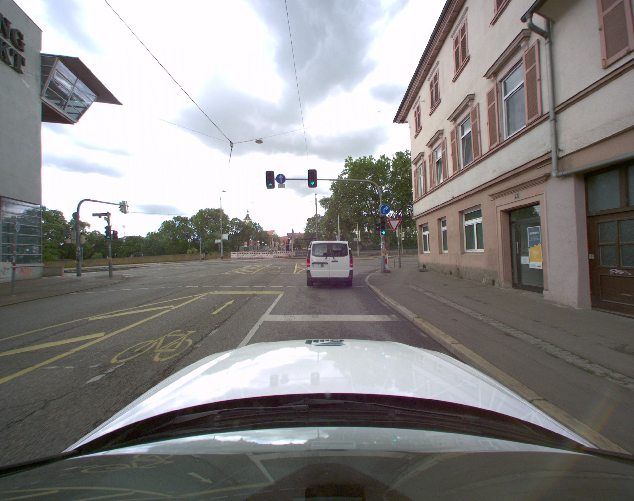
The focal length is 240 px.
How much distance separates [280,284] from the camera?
33.2 feet

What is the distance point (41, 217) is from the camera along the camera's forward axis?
15.7m

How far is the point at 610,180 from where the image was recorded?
16.2ft

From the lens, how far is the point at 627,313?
471 cm

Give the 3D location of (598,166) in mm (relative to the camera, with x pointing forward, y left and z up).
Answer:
(5075, -5925, 1745)

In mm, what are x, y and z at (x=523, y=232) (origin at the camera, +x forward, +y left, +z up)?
(7818, -6643, 535)

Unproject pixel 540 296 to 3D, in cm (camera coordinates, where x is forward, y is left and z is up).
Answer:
(629, -582, -124)

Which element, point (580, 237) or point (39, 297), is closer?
point (580, 237)

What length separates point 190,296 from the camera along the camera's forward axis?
761 centimetres

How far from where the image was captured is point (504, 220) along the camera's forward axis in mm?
7725

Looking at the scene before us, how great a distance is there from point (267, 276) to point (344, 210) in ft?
92.5

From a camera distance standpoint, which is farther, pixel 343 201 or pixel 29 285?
pixel 343 201

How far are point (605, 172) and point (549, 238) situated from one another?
171 cm

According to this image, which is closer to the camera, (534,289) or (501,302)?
(501,302)

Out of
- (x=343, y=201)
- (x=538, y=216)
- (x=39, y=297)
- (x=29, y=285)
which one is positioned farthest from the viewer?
(x=343, y=201)

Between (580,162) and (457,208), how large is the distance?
5273 mm

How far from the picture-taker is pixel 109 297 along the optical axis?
815cm

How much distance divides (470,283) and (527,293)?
222 cm

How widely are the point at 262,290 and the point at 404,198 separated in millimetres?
34641

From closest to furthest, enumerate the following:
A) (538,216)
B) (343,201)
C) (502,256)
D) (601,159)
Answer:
(601,159)
(538,216)
(502,256)
(343,201)

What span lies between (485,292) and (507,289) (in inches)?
34.7

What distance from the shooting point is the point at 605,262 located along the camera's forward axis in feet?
17.0

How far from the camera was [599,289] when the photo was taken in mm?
5216
